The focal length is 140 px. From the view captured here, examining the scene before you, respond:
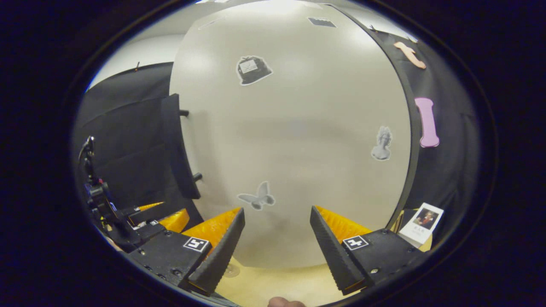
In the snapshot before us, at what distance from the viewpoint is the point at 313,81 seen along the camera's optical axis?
149mm

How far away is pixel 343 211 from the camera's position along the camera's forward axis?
196 mm

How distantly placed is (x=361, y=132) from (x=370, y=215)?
6.89 inches

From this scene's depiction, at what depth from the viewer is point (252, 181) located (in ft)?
0.685

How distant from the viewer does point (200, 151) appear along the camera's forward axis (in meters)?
0.214

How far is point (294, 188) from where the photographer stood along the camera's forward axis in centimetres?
19.9

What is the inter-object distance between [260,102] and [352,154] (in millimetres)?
150

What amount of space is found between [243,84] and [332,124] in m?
0.139

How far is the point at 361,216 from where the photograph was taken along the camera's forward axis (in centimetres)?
19.2

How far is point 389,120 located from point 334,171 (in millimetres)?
124

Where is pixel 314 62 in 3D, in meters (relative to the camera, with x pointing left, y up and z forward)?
(-0.053, 0.146, 0.138)

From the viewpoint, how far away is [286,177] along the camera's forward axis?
196 mm

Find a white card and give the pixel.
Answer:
(422, 221)

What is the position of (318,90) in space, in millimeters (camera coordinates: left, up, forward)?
(-57, 97, 152)

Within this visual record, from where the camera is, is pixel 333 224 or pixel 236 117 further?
pixel 236 117

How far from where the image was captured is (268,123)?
179 millimetres

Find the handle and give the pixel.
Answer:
(178,149)

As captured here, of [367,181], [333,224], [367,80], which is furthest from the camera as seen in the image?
[367,181]

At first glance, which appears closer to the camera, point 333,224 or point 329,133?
point 333,224
